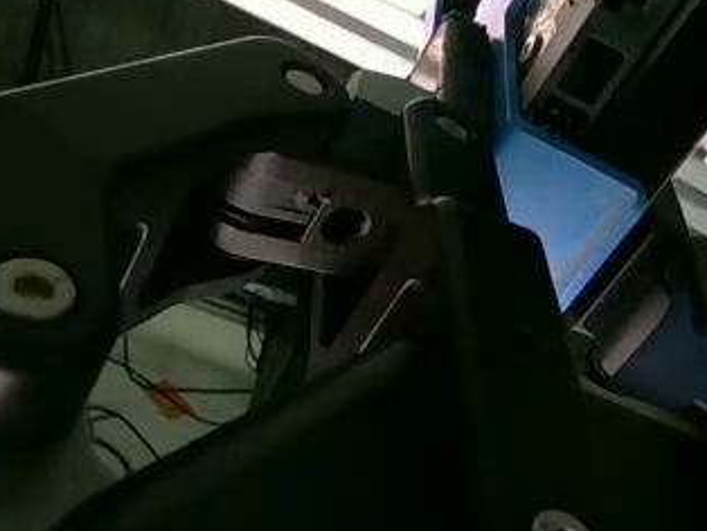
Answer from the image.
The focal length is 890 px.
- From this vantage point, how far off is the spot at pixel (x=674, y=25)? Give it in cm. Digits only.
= 11.9
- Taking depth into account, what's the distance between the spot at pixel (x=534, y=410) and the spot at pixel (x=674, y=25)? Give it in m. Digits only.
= 0.069
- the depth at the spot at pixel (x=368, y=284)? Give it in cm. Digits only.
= 11.2
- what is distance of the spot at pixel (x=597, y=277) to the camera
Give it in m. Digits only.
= 0.137
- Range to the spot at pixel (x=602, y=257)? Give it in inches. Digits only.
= 5.3
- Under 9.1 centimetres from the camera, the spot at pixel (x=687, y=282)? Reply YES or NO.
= NO
